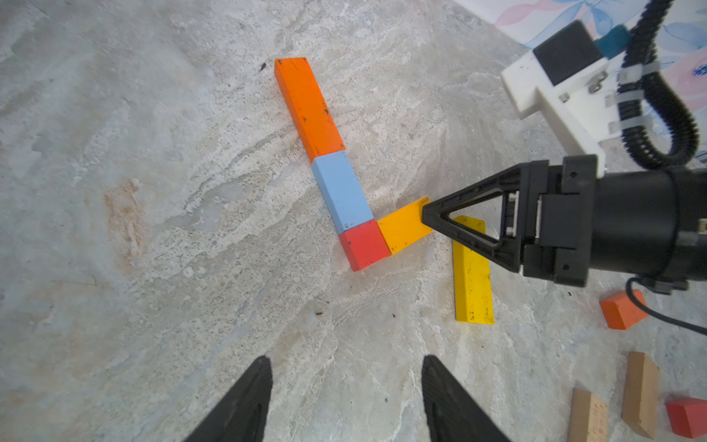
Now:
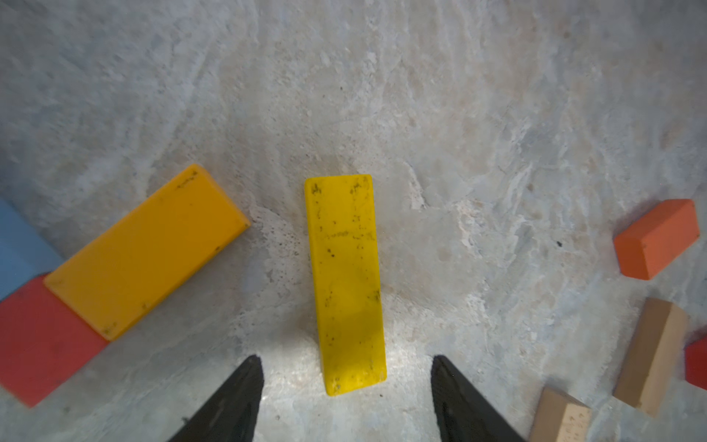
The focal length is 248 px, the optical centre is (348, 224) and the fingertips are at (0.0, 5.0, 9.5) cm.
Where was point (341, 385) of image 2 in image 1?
[474, 317]
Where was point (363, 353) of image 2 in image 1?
[483, 304]
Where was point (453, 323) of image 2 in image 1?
[518, 318]
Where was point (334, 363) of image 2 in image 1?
[471, 303]
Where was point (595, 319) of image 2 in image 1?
[598, 352]
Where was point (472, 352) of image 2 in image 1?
[529, 341]
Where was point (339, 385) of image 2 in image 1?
[473, 316]
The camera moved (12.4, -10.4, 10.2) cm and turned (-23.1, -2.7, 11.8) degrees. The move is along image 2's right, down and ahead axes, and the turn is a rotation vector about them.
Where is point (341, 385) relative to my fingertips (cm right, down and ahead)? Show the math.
Match in image 1: (474, 317)
Lens distortion: small
Corrected for the turn = (474, 317) rotated by (23.1, 2.7, -11.8) degrees = (489, 187)
Shift in y = 187 − 385 = -198 px
Pixels from centre = 187 − 224 = -37 px
Depth = (focal length × move down − pixels from centre × move ahead) / shift = (248 × (-10.4) − (-37) × 10.2) / (-198) = (-2579.2 − (-377.4)) / (-198) = -2201.8 / (-198) = 11.1 cm
Right of the camera ≈ -0.3 cm
Down from the camera ≈ 6.7 cm
Offset = (right, down, depth) − fingertips = (-0.3, 6.7, 11.1) − (0.0, 5.0, 9.5) = (-0.3, 1.7, 1.6) cm
Is that point where the fingertips would close? no
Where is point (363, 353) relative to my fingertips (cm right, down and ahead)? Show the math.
Match in image 1: (483, 304)
Lens distortion: small
Corrected for the turn = (483, 304) rotated by (23.1, 2.7, -11.8) degrees = (498, 172)
Shift in y = 172 − 353 = -181 px
Pixels from centre = 172 − 224 = -52 px
Depth = (focal length × move down − pixels from centre × move ahead) / shift = (248 × (-10.4) − (-52) × 10.2) / (-181) = (-2579.2 − (-530.4)) / (-181) = -2048.8 / (-181) = 11.3 cm
Right of the camera ≈ 0.7 cm
Down from the camera ≈ 5.5 cm
Offset = (right, down, depth) − fingertips = (0.7, 5.5, 11.3) − (0.0, 5.0, 9.5) = (0.7, 0.5, 1.8) cm
Is that point where the fingertips would close? maybe
